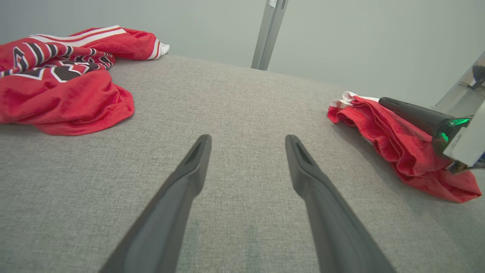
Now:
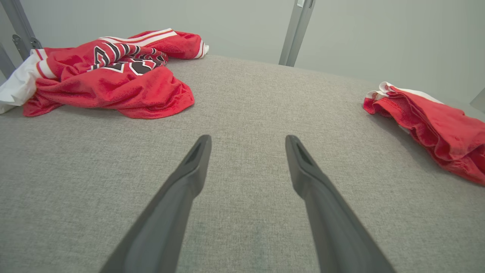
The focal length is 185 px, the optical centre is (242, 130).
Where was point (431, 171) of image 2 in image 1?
[393, 188]
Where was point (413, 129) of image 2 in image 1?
[375, 141]
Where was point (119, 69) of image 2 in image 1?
[36, 75]
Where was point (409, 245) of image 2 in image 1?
out of view
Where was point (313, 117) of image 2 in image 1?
[271, 129]
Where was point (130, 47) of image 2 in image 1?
[59, 48]
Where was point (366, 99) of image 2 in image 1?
[330, 107]
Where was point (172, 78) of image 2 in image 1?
[109, 84]
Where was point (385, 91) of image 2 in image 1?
[349, 100]
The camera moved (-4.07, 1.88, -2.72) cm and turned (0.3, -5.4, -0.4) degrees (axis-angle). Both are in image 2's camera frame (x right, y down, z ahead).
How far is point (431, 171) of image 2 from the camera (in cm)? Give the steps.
Match in image 1: (393, 188)
Lens distortion: too large to triangulate
Depth by eye ≈ 22.3 cm
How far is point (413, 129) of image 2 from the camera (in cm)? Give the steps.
Match in image 1: (375, 141)
Lens distortion: too large to triangulate
Depth by eye ≈ 24.3 cm
